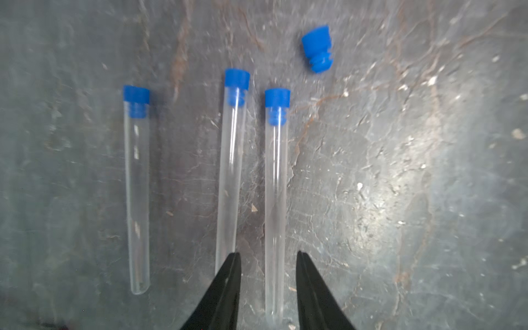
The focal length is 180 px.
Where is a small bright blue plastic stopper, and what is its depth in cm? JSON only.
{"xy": [277, 95], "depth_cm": 11.4}
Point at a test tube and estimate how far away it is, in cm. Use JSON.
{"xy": [136, 95], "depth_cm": 13.1}
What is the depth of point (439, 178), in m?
0.11
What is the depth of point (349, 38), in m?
0.11
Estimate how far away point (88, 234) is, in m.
0.17
